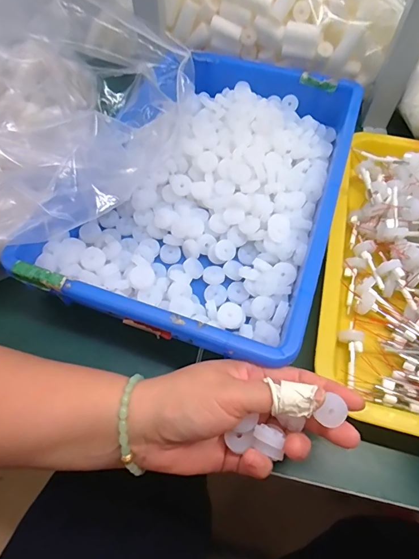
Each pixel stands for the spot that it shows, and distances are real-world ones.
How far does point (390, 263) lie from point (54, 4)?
387 mm

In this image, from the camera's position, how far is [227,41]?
0.462 metres

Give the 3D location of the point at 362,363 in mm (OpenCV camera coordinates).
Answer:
(128, 70, 309)

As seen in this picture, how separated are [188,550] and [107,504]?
125 millimetres

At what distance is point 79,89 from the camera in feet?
1.290

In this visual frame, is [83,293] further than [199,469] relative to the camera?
Yes

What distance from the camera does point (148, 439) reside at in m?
0.234

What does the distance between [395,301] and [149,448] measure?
0.816 feet

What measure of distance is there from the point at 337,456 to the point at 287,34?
453mm

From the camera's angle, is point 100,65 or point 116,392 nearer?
point 116,392

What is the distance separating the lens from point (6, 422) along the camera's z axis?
22.9 cm

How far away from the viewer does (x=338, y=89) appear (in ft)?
1.427

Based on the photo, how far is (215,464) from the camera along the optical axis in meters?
0.256

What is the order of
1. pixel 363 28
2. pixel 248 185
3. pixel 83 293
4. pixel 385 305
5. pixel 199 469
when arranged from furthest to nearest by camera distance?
pixel 363 28, pixel 248 185, pixel 385 305, pixel 83 293, pixel 199 469

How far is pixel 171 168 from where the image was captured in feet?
1.274

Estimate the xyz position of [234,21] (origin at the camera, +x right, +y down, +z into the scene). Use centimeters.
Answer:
(3.0, -31.6, 44.1)

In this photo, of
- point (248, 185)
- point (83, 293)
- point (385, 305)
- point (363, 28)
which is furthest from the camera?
point (363, 28)

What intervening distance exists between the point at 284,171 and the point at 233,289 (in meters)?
0.138

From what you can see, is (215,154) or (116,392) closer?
(116,392)

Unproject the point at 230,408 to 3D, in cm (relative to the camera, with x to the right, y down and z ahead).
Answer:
(1.3, 7.8, 22.7)

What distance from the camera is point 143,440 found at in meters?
0.235

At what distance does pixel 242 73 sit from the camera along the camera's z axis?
465mm

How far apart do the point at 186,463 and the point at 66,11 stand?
40.9 centimetres
